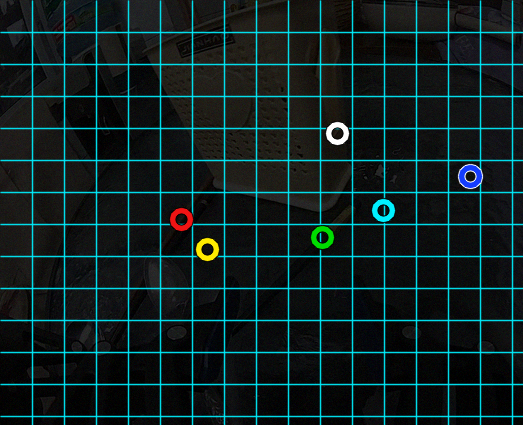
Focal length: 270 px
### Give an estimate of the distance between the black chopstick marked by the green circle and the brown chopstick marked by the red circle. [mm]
135

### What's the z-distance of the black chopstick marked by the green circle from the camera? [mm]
187

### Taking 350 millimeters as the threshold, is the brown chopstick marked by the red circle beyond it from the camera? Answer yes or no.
no

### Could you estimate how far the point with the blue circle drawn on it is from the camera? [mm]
184

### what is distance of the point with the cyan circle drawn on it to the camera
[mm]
191

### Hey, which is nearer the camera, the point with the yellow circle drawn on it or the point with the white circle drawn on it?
point with the white circle drawn on it

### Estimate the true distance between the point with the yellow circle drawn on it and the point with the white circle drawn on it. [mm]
140

